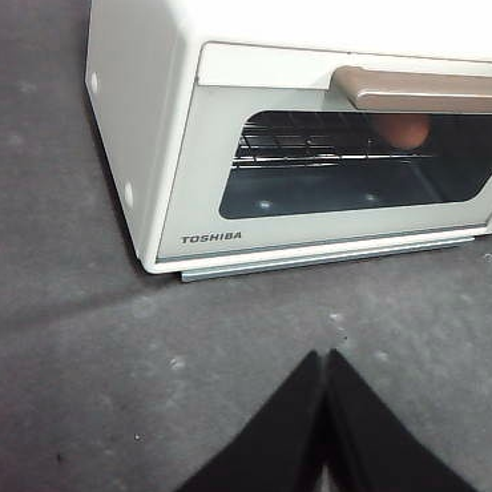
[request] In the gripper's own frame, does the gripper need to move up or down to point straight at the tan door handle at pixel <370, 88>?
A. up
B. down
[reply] A.
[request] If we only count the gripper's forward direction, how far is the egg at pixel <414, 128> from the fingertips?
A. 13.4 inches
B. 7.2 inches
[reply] A.
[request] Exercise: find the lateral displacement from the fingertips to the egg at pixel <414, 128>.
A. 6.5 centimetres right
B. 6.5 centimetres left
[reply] A.
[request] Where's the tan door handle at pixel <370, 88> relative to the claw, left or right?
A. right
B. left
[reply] A.
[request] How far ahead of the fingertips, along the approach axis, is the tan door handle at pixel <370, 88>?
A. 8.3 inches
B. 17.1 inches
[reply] A.
